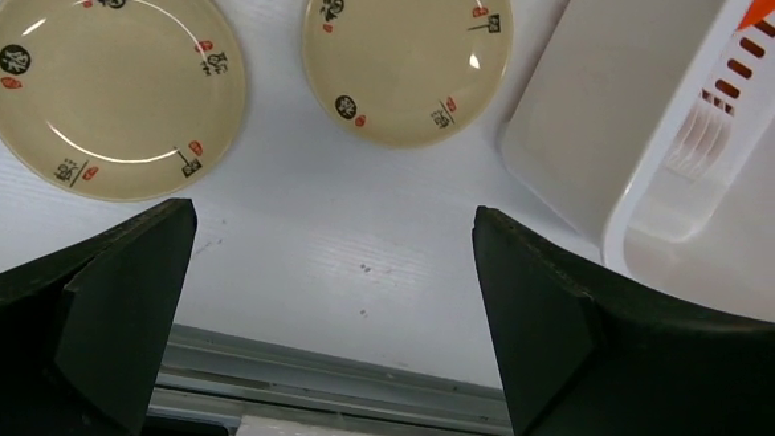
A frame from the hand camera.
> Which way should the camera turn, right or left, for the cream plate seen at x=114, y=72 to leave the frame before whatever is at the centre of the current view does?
right
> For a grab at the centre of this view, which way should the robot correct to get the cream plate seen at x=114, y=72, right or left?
left
